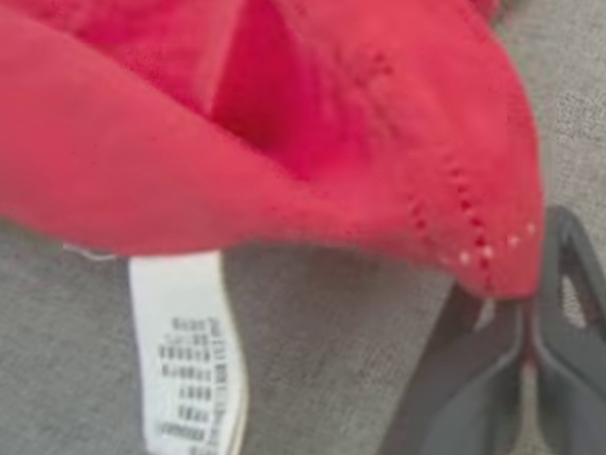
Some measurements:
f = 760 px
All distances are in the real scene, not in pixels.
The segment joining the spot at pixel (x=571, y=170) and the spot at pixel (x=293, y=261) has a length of 6.8 centimetres.
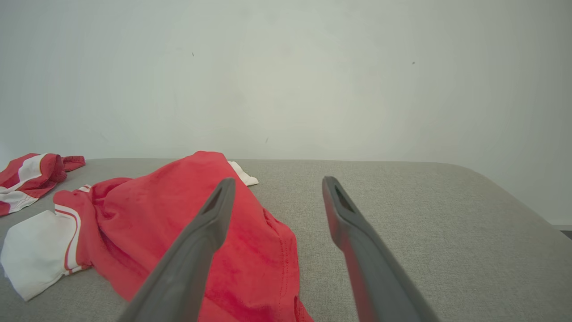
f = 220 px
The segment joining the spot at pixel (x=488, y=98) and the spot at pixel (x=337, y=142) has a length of 38.7 centimetres.
